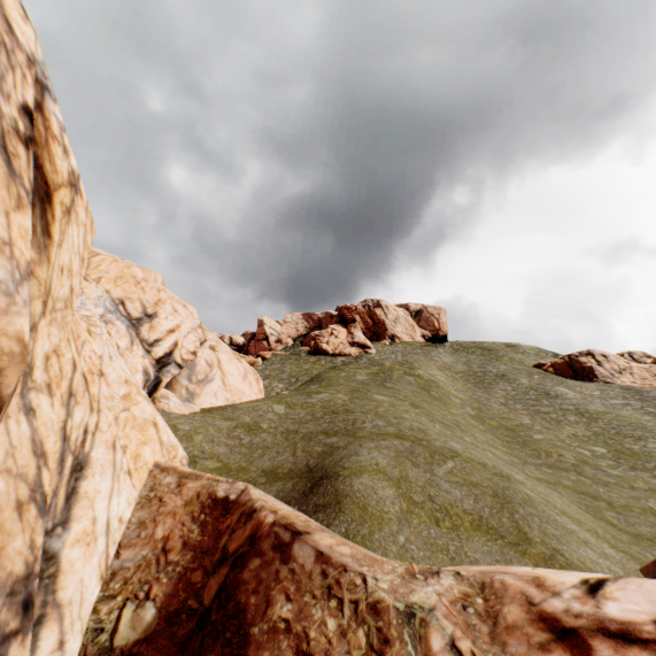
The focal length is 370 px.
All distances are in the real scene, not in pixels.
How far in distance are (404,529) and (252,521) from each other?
383cm

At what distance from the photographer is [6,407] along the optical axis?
13.4 feet

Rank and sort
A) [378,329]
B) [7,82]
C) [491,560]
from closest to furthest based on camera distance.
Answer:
[7,82]
[491,560]
[378,329]

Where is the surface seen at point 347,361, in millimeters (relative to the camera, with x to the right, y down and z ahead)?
(3607, 5891, 64762)

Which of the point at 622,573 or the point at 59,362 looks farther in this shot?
the point at 622,573

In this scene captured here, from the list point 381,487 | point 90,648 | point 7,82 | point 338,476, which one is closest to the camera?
point 7,82

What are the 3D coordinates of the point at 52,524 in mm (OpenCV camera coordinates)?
(-4989, 3571, 6975)

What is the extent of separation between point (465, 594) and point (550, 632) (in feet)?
4.25

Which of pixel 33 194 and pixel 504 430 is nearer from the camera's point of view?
pixel 33 194

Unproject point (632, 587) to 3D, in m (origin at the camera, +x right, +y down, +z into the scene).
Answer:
(4.60, 3.92, 5.41)

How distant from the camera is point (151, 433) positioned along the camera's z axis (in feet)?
38.5

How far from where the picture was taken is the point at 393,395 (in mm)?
25153

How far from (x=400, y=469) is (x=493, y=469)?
3.72 metres

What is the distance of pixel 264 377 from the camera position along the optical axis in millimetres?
54720

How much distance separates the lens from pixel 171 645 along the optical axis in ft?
21.5

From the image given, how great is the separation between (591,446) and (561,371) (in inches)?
1360

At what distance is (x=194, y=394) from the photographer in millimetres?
22016

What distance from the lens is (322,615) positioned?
5.73 m

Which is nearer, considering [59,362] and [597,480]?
[59,362]

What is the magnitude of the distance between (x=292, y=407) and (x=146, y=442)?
9.69 metres

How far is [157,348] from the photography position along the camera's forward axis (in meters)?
18.0

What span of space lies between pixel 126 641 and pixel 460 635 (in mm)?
5745

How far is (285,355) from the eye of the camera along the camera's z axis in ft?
227
